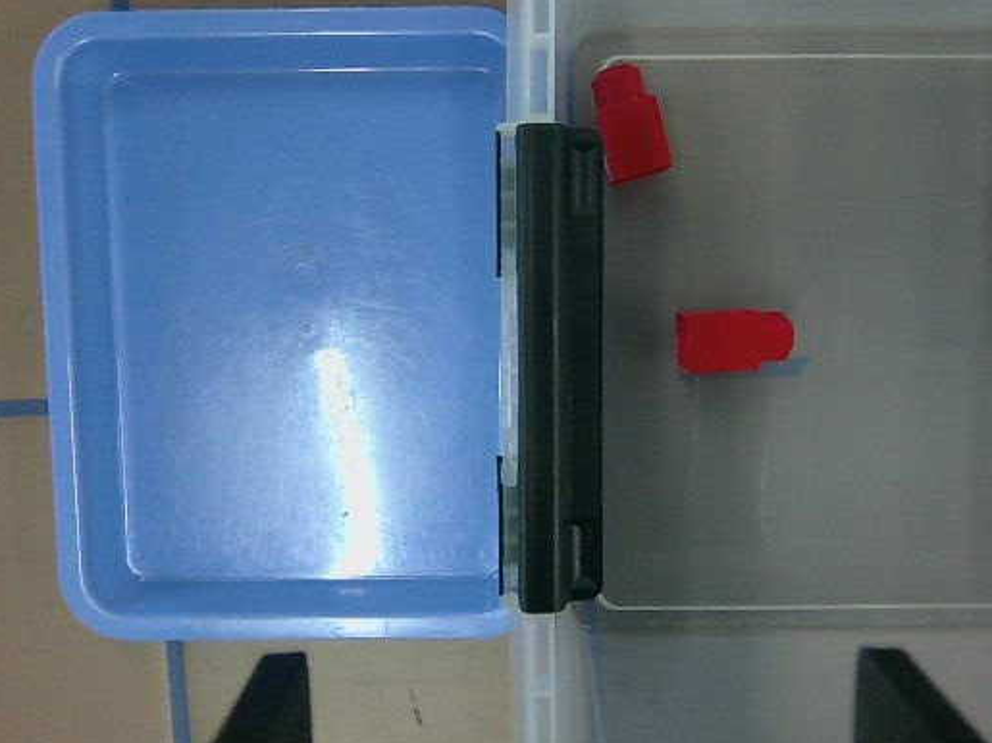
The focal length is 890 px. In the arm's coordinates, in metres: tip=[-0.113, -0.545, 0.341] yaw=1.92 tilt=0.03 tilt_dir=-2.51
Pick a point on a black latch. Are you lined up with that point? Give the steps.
Black latch: at (559, 185)
Where the gripper would land: (556, 459)
Error right in the picture: about 0.001 m
Error up in the picture: about 0.100 m
Picture right, in the arm's axes = (cos(yaw), sin(yaw)) = (cos(1.92), sin(1.92)) = (-0.342, 0.940)
Picture up, in the arm's axes = (-sin(yaw), cos(yaw)) = (-0.940, -0.342)
Move = error right * picture right + error up * picture up = 0.001 * (-0.342, 0.940) + 0.100 * (-0.940, -0.342) = (-0.094, -0.033) m
Target = tip + move = (-0.113, -0.545) + (-0.094, -0.033) = (-0.207, -0.578) m
Distance to move = sqrt((-0.094)^2 + (-0.033)^2) = 0.100 m
Lined up (within 0.02 m)? 0.100 >= 0.02, so no
